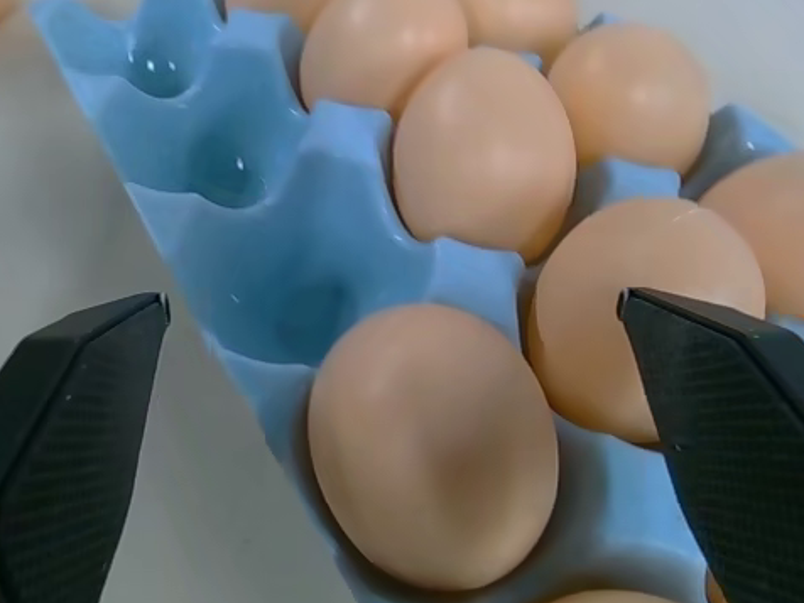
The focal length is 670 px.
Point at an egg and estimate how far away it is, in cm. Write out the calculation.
Position in the image: (431, 446)
Endpoints: (362, 321), (507, 573)
Apparent size = √((507 − 362)² + (573 − 321)²) = 291 px
True size ≈ 4.6 cm
Depth = focal length × true size / apparent size = 670 × 4.6 / 291 = 10.6 cm
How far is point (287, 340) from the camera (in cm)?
15.1
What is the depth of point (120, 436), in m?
0.081
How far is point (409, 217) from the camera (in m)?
0.148
